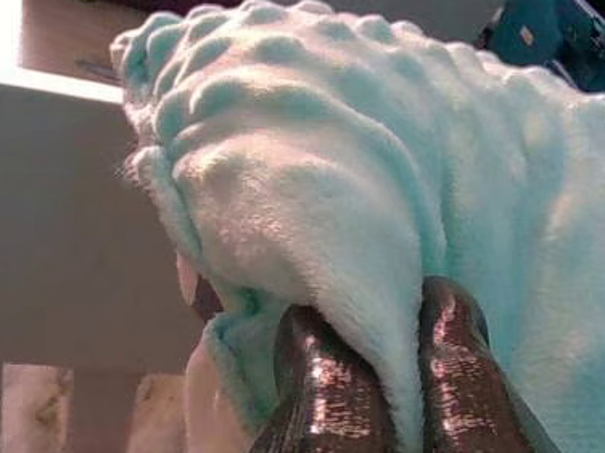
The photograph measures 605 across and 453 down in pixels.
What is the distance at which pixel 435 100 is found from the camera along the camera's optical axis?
0.453ft

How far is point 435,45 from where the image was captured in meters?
0.156

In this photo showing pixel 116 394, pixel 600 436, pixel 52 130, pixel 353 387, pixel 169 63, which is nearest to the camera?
pixel 353 387

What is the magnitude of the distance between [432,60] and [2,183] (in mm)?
319

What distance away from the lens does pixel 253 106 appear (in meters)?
0.120

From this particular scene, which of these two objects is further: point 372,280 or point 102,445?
point 102,445

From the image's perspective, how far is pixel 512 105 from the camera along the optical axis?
0.494 ft

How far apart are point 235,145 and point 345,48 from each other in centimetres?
4.4

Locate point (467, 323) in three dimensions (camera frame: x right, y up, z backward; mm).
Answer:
(20, -12, -78)

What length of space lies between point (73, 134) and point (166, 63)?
228 millimetres

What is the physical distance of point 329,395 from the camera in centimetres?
6.6

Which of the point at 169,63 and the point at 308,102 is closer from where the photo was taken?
the point at 308,102

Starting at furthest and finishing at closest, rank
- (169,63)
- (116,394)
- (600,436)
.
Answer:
(116,394) → (169,63) → (600,436)

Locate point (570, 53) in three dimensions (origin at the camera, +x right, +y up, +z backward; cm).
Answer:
(38.7, 24.9, -94.0)

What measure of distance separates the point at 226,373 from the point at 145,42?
0.117m

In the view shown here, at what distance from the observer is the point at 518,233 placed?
0.123 m

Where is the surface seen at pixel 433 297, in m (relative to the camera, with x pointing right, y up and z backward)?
(0.017, -0.009, -0.084)

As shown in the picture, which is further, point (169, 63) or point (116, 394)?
point (116, 394)

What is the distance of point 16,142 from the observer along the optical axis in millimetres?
383

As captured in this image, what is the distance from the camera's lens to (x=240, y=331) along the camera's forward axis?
110mm

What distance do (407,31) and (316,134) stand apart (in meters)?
0.064

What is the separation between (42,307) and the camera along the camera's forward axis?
1.455 feet

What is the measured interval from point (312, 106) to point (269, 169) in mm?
19
